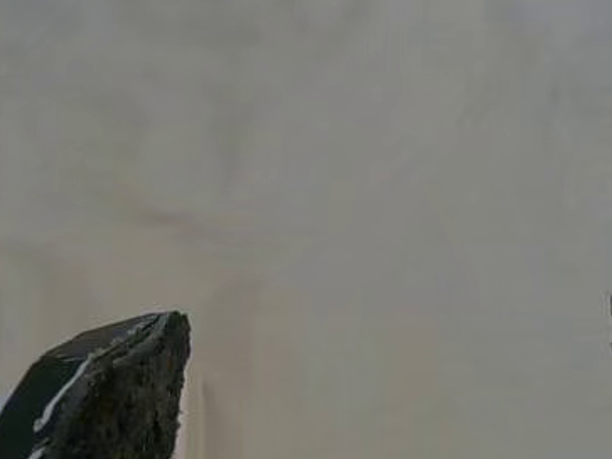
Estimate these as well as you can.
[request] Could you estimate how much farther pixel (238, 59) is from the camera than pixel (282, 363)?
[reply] 12.0 cm
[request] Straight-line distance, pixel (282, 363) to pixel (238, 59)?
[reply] 18.5 cm
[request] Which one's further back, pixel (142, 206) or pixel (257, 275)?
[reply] pixel (142, 206)
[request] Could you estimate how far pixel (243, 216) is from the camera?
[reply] 30.3 cm
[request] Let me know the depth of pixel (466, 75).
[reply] 30.9 cm
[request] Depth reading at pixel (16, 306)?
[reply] 31.8 cm
